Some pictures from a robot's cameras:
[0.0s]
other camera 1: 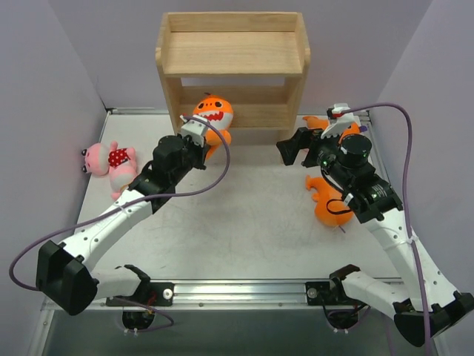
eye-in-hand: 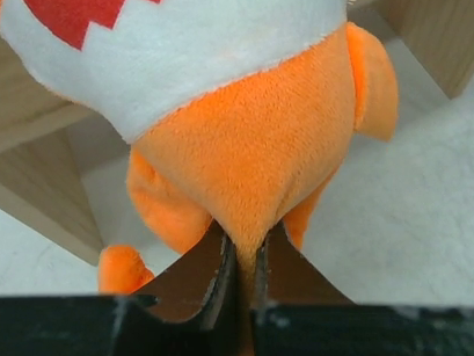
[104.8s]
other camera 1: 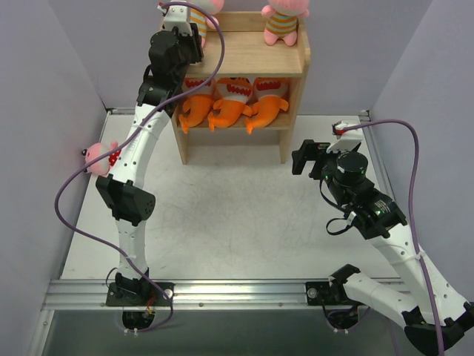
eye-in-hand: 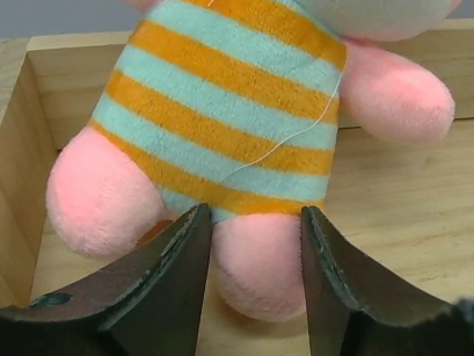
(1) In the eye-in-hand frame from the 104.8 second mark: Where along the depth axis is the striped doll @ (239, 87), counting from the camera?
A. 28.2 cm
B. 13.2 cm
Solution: B
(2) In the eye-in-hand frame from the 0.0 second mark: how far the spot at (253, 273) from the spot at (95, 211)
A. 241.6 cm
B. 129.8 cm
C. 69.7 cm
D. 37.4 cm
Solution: D
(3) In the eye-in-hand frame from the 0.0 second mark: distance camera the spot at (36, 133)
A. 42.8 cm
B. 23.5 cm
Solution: B
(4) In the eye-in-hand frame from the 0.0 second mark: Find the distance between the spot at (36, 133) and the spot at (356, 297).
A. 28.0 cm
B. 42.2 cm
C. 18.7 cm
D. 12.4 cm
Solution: A
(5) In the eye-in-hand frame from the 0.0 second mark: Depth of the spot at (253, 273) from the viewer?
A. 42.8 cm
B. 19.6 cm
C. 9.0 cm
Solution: C
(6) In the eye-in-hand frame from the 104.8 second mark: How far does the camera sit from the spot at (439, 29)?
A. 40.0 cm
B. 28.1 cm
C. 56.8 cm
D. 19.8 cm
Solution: D
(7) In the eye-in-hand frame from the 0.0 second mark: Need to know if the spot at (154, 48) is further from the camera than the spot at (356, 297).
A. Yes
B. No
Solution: B
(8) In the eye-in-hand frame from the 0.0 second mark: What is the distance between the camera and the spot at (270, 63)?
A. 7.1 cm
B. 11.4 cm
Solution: B
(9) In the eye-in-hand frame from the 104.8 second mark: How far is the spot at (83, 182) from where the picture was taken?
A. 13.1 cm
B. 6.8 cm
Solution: A
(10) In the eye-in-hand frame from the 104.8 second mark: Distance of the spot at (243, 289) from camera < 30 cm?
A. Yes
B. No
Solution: A
